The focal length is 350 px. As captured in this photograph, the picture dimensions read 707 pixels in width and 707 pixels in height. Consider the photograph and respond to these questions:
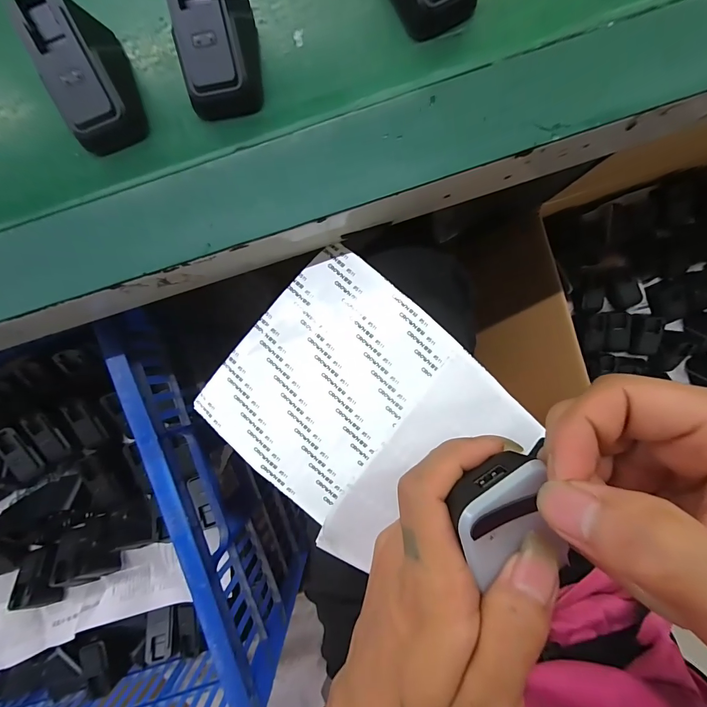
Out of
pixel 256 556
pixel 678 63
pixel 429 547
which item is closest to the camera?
pixel 429 547

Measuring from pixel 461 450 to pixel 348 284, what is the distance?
153 millimetres

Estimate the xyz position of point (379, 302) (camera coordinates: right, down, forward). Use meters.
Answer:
(0.018, -0.035, 0.251)

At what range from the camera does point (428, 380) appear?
0.251 meters

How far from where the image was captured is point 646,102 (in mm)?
202

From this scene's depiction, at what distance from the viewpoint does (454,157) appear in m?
0.207

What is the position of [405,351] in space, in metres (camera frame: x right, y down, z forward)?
(0.036, 0.000, 0.250)

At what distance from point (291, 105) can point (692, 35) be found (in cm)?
23.1

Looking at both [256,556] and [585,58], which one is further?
[256,556]

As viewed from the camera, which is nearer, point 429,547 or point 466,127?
point 429,547

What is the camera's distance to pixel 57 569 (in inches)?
16.28

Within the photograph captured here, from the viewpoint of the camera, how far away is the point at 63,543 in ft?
1.442

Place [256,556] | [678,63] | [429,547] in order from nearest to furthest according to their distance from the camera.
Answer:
1. [429,547]
2. [678,63]
3. [256,556]

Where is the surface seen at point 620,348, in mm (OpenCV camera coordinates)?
(442, -6, 591)

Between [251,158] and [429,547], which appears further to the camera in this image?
[251,158]

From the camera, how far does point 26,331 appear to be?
0.247m

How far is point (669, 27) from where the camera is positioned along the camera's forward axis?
210 millimetres

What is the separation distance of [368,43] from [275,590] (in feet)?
1.846

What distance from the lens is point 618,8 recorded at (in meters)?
0.214

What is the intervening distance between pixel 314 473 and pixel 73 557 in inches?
15.22

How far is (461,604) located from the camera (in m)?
0.121

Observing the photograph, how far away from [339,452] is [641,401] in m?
0.183

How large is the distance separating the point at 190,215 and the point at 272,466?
176 millimetres
